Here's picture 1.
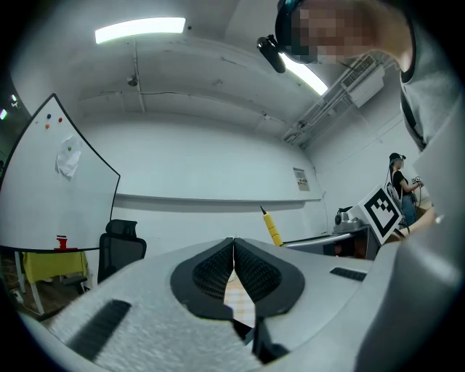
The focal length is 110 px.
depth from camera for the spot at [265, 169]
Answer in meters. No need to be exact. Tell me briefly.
Estimated at 1.9 m.
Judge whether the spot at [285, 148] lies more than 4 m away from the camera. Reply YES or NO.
NO
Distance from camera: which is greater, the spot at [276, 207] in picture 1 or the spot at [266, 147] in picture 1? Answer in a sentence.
The spot at [266, 147] in picture 1 is deeper.
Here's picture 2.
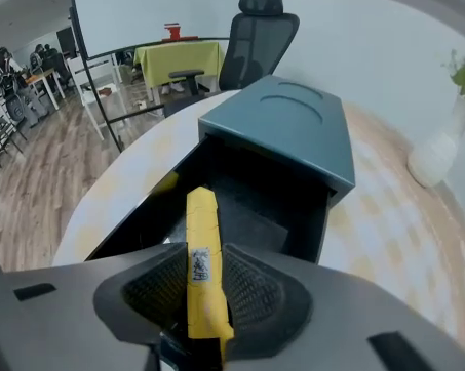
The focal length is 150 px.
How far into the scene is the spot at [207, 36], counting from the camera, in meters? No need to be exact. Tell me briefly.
Maybe 0.8 m.
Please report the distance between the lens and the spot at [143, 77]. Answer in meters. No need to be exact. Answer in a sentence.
It's 2.5 m away.
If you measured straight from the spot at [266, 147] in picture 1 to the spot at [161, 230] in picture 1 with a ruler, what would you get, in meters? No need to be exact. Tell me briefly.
Around 2.4 m.
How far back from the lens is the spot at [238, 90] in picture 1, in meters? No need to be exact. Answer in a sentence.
It's about 1.7 m away.
